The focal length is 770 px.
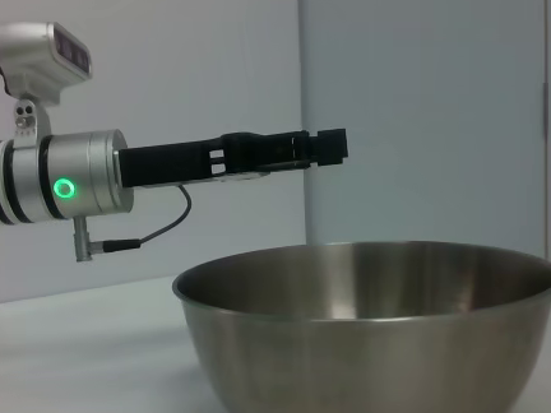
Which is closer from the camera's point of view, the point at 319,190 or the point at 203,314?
the point at 203,314

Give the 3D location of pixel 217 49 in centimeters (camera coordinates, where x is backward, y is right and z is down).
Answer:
(-92.0, -6.8, -18.4)

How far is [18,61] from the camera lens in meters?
0.494

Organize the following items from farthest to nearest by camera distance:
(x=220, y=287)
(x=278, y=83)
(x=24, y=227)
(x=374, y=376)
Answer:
(x=278, y=83) > (x=24, y=227) > (x=220, y=287) > (x=374, y=376)

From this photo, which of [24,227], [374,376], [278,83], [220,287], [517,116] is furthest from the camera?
[278,83]

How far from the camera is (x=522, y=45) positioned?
0.696m

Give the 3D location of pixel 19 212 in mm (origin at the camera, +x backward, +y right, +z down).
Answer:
(-504, -166, 4)

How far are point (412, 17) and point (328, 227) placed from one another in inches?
11.51

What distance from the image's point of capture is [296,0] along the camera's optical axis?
3.170ft

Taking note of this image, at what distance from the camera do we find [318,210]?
99.8cm

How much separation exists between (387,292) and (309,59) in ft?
1.630

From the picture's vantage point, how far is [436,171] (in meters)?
0.805

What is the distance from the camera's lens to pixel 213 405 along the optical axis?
0.491 m

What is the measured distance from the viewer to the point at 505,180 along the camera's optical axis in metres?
0.729

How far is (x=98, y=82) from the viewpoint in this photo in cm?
85.0

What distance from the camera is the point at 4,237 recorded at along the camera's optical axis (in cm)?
82.0

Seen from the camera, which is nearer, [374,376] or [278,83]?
[374,376]

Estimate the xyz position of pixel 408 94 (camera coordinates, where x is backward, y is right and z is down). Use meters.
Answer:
(-0.828, 0.141, -0.118)

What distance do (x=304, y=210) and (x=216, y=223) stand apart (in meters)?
0.129

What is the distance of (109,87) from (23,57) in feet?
1.206

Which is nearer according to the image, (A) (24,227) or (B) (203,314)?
(B) (203,314)

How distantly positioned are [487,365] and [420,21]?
20.00 inches

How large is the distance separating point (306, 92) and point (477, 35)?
288mm
